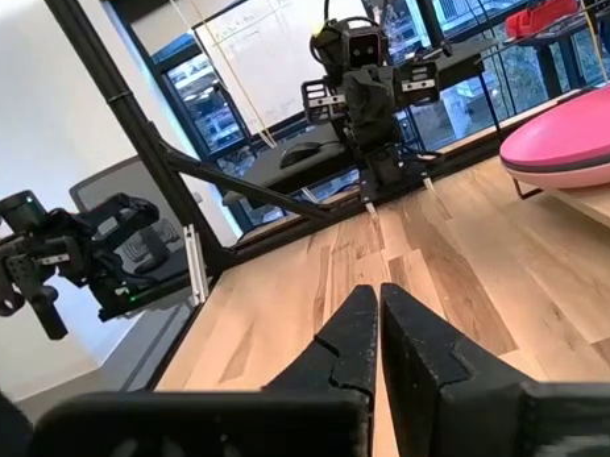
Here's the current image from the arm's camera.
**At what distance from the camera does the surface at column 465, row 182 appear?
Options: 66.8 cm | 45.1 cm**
66.8 cm

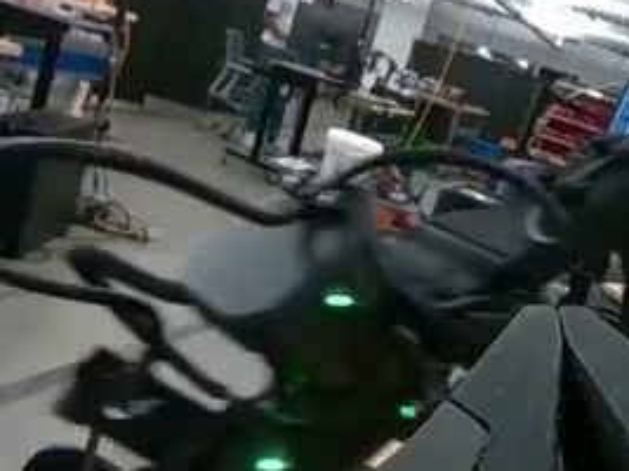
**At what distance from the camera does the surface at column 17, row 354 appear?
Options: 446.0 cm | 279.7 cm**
279.7 cm

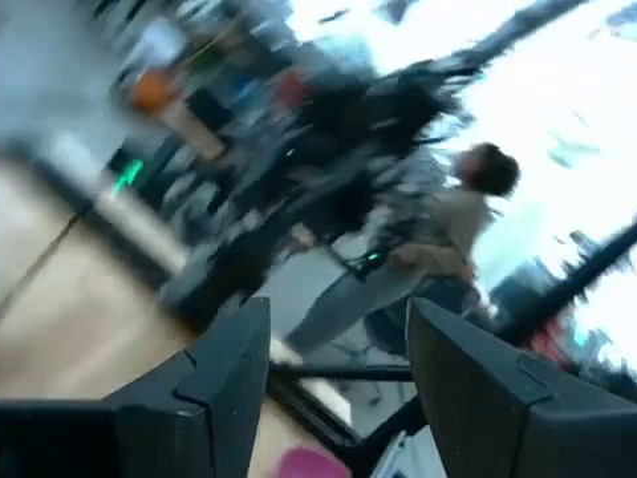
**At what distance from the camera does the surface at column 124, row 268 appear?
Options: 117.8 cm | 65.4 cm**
65.4 cm

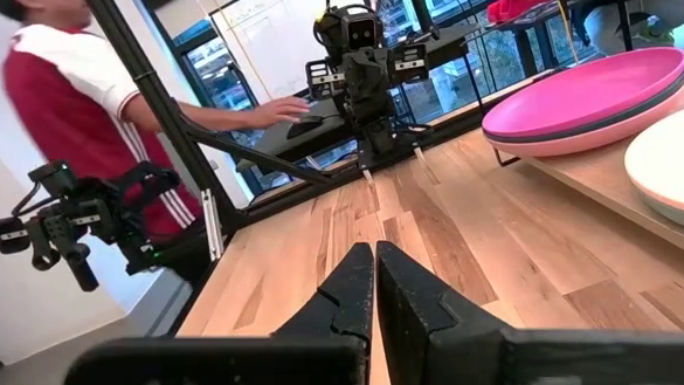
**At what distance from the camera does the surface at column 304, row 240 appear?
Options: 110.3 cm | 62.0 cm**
62.0 cm

